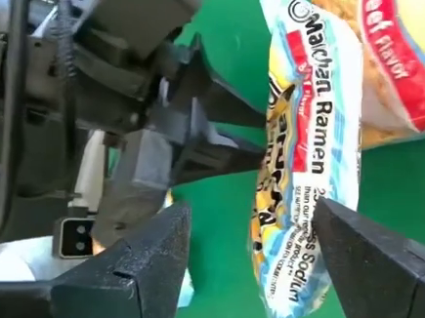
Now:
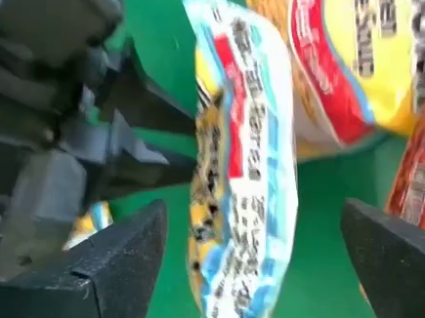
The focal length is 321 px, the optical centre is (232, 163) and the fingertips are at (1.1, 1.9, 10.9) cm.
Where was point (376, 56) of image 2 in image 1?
out of view
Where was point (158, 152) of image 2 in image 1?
[230, 138]
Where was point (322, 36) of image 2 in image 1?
[396, 23]
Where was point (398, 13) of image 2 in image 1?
out of view
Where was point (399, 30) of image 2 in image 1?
out of view
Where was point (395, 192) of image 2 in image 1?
out of view
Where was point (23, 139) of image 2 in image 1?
[113, 124]
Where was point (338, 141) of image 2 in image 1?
[412, 126]
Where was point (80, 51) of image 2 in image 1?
[161, 43]
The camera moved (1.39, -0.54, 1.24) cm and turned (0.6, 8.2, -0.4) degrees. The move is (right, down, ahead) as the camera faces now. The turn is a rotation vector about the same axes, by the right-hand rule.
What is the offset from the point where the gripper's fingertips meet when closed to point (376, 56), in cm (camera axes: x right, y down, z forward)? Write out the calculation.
In image 1: out of view, so can't triangulate
Estimated depth ≈ 13.7 cm
Right of the camera = (x - centre x) * depth / focal length = (376 - 232) * 13.7 / 321 = 6.1 cm
Down from the camera = (y - centre y) * depth / focal length = (56 - 163) * 13.7 / 321 = -4.6 cm
From the fingertips = (right, down, depth) - fingertips = (6.1, -4.6, 13.7) - (1.1, 1.9, 10.9) = (5.0, -6.5, 2.8) cm
Between the fingers? no
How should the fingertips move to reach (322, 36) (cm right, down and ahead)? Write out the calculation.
In image 1: (396, 23)
Lens distortion: small
Corrected for the turn = (396, 23) rotated by (-0.6, -8.2, 0.4) degrees = (342, 36)
Disparity in x = 342 - 322 = 20 px
Pixels from centre = 342 - 232 = 110 px
Depth = (focal length * move right - pixels from centre * move ahead) / disparity = (321 * 1.39 - 110 * 1.24) / 20 = (446.19 - 136.4) / 20 = 309.79 / 20 = 15.5 cm
Right of the camera = (x - centre x) * depth / focal length = (322 - 232) * 15.5 / 321 = 4.3 cm
Down from the camera = (y - centre y) * depth / focal length = (36 - 163) * 15.5 / 321 = -6.1 cm
From the fingertips = (right, down, depth) - fingertips = (4.3, -6.1, 15.5) - (1.1, 1.9, 10.9) = (3.2, -8.0, 4.6) cm
Between the fingers? no
